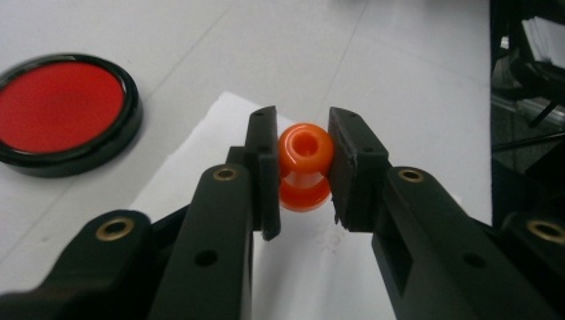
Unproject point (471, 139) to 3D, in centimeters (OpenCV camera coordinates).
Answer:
(12.0, -1.3, 18.3)

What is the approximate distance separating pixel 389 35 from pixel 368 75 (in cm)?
5.4

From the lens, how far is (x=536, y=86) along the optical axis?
0.69 meters

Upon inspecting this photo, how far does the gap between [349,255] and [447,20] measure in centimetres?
22.9

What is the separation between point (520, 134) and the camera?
3.702ft

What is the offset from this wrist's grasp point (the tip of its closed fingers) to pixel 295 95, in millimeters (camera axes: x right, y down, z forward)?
(3, -35, 71)

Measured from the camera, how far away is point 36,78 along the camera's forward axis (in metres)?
0.14

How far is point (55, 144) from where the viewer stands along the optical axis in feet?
0.42

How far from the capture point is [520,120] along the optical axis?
116.9cm

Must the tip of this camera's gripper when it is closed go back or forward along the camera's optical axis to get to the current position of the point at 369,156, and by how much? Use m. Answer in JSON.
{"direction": "back", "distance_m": 0.031}

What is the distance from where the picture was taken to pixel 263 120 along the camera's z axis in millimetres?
93

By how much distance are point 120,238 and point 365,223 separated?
6.2cm

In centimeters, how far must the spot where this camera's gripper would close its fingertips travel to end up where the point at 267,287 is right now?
6.1

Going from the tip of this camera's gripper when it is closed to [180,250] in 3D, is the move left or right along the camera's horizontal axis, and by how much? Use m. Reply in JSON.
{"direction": "left", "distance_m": 0.023}

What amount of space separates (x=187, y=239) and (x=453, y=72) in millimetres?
231

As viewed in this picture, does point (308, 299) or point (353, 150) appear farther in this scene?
point (308, 299)

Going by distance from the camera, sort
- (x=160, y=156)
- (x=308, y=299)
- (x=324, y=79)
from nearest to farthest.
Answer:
(x=308, y=299) → (x=160, y=156) → (x=324, y=79)

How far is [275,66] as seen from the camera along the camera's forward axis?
0.619 ft

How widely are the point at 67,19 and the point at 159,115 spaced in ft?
0.33

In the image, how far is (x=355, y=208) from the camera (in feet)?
0.27

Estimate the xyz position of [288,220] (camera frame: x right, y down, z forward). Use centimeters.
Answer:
(0.3, 2.9, 13.8)

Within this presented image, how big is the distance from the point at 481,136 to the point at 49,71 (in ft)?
0.83

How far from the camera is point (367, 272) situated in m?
0.13

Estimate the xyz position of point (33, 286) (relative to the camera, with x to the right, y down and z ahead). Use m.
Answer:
(-0.095, 0.048, 0.110)

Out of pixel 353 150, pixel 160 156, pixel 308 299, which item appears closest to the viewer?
pixel 353 150

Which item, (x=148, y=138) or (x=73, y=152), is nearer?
(x=73, y=152)

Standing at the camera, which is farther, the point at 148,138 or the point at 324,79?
the point at 324,79
